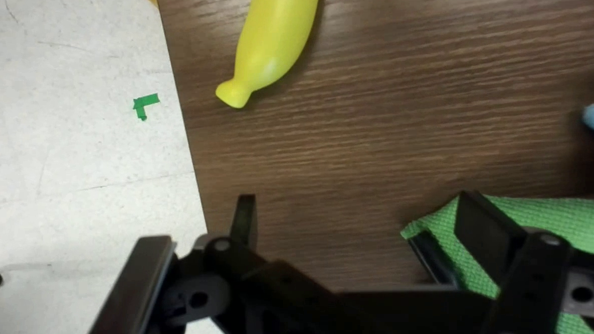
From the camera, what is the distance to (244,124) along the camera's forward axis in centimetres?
20.8

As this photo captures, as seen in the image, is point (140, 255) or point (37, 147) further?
point (37, 147)

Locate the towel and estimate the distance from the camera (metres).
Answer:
(567,218), 0.166 metres

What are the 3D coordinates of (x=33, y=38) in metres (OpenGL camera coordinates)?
(-0.693, 0.339, -0.969)

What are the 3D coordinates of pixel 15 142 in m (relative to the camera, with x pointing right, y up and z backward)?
(-0.802, 0.070, -1.052)

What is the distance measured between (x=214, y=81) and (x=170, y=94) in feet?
2.601

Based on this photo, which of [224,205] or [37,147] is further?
[37,147]

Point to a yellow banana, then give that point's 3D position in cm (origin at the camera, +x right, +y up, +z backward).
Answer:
[276,34], at (-1.0, 6.2, -17.3)

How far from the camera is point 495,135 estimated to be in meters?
0.188

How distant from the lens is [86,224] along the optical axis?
3.547 feet

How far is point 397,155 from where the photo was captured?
0.198 meters

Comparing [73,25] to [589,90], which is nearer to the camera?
[589,90]

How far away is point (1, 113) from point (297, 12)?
3.942ft

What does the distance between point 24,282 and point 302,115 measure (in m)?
1.353

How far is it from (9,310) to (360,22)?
1509 millimetres

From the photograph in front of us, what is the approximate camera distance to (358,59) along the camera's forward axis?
0.624ft

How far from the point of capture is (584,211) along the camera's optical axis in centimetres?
16.5

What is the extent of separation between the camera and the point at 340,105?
0.648 feet

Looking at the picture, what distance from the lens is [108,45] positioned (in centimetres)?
93.6
